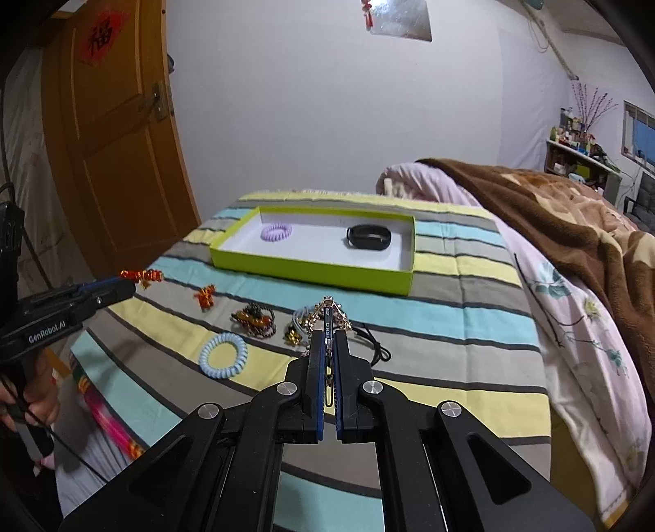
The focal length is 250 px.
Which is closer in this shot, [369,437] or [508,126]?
[369,437]

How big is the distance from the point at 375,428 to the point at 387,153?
1.545 meters

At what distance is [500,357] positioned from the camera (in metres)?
0.196

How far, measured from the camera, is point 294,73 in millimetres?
1004

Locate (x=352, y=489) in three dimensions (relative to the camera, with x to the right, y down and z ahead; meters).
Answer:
(0.019, 0.150, 0.128)

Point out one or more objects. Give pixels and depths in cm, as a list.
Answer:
- green box (311, 269): 29.8 cm
- door (123, 163): 84.5 cm

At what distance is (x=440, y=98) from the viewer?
1153 millimetres

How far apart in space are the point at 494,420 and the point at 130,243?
5.340 ft

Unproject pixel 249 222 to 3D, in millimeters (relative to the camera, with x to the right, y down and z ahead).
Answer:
(-136, -93, 431)

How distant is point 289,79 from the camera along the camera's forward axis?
3.352ft

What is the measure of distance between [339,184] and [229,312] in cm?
131.0

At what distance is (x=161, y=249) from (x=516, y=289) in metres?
1.472

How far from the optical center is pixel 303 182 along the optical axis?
4.592 ft

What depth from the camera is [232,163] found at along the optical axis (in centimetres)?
126.5

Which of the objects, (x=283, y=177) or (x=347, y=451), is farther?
(x=283, y=177)

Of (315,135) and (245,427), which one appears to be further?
(315,135)

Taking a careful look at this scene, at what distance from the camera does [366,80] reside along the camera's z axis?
107.1 cm

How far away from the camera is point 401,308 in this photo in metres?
0.267
